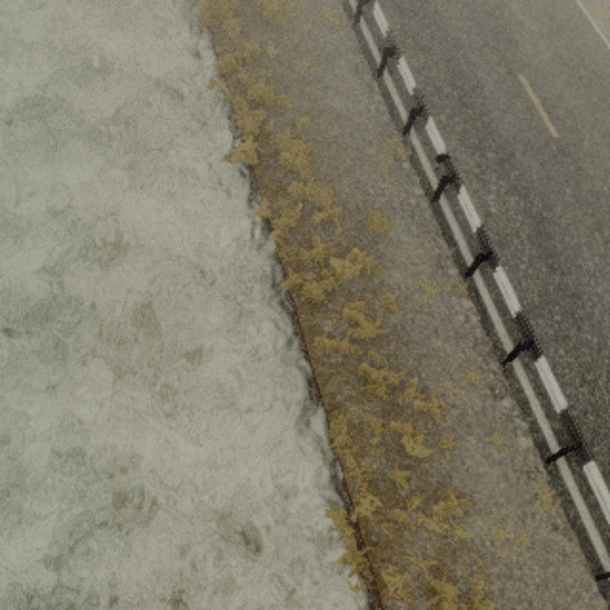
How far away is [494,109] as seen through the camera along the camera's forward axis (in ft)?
49.0

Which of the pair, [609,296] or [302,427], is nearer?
[302,427]

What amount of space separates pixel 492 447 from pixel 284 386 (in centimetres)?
390

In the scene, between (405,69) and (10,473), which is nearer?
(10,473)

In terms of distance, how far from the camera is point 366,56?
15.6 m

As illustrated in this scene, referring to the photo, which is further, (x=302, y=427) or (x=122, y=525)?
(x=302, y=427)

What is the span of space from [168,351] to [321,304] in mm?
2967

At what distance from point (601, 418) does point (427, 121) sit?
7266 millimetres

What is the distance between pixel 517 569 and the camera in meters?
9.51

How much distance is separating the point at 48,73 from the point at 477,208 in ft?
33.6

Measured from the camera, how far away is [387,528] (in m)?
9.59

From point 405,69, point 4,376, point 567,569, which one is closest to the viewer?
point 567,569

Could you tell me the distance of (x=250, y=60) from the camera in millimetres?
14941

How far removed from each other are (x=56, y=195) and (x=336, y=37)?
8084 millimetres

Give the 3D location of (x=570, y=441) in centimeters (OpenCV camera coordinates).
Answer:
(461, 236, 1012)

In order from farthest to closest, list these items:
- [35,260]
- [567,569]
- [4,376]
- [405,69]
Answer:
[405,69]
[35,260]
[4,376]
[567,569]

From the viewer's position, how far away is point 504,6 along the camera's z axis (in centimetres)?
1732

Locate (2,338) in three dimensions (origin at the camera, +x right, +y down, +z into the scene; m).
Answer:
(-5.28, 0.62, 11.18)

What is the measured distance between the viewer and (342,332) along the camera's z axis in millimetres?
11441

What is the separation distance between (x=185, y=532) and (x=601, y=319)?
891 centimetres

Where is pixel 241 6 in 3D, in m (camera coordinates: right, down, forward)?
(-1.56, -7.57, 16.07)

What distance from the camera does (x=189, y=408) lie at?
35.7 feet

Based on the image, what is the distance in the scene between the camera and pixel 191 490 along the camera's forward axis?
1014 centimetres
